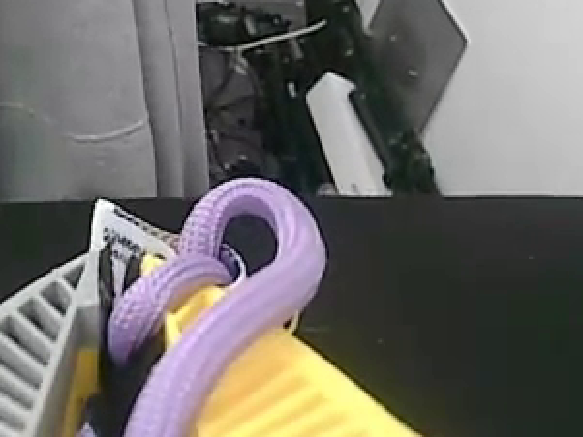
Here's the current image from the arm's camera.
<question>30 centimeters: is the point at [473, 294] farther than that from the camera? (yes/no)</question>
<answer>yes</answer>
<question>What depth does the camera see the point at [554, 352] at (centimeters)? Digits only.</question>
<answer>57.0</answer>
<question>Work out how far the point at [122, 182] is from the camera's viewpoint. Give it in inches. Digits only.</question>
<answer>26.3</answer>
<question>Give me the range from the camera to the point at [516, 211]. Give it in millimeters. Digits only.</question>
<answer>583</answer>
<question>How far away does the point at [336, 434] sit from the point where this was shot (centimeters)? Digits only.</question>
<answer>9.6</answer>
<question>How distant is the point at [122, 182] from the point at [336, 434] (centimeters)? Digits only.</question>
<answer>59.0</answer>
